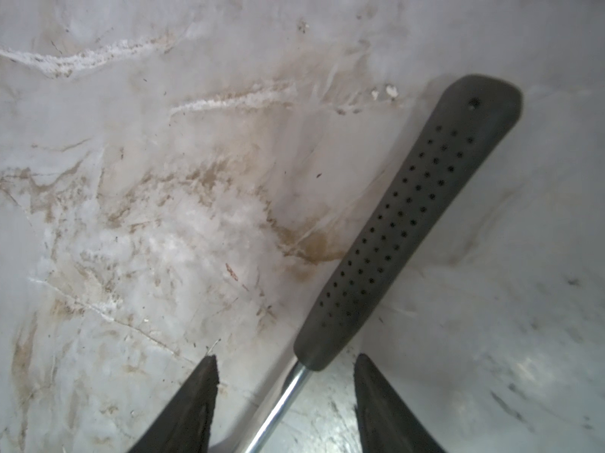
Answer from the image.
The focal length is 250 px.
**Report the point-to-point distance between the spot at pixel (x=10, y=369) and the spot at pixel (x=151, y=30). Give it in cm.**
roughly 24.6 cm

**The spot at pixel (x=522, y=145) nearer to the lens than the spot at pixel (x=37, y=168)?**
yes

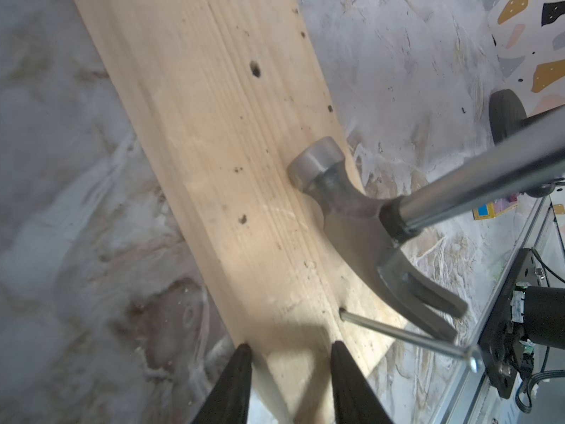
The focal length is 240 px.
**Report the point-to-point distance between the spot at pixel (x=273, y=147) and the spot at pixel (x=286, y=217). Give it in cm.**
roughly 2.7 cm

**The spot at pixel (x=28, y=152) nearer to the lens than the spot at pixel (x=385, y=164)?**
yes

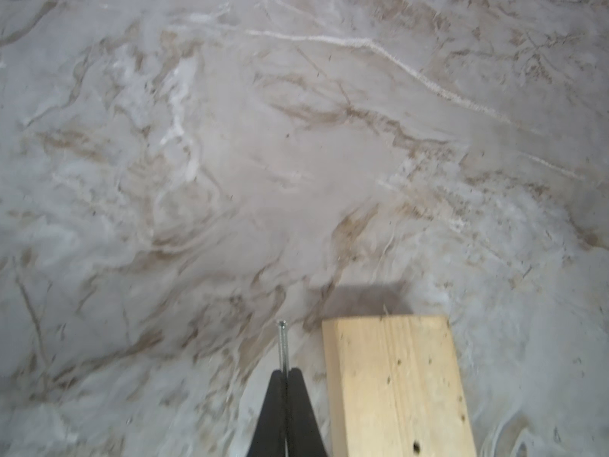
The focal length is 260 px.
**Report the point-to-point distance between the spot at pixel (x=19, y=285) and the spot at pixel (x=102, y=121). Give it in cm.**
roughly 15.2 cm

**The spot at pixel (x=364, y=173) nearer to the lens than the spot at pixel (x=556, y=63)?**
yes

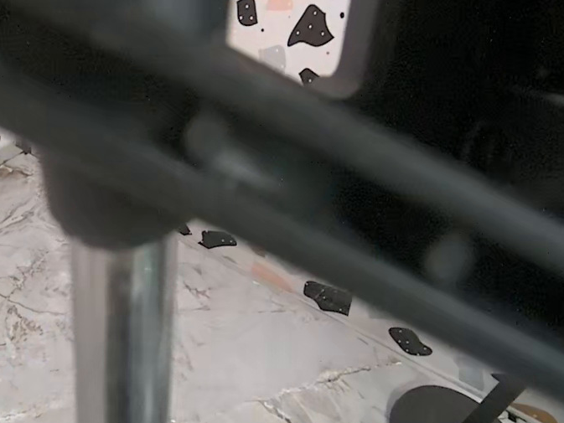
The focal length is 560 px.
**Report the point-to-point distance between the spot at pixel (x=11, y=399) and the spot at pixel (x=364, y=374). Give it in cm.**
roughly 34.7 cm

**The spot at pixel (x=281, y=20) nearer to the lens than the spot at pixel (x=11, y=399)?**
no

